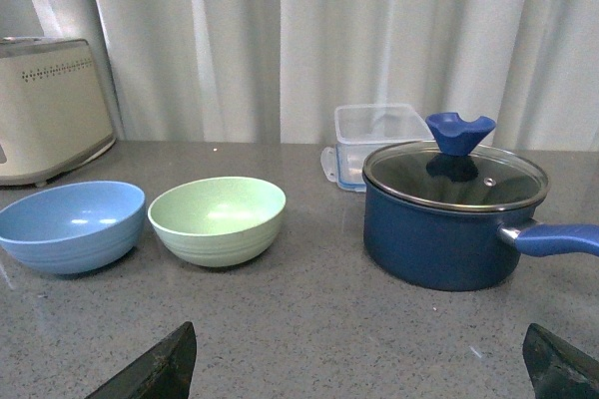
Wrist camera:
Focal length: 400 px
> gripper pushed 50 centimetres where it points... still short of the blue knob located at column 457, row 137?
No.
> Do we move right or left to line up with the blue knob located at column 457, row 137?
The answer is right.
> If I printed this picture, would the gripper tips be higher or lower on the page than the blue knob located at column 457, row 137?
In the picture, the gripper tips appear lower than the blue knob located at column 457, row 137.
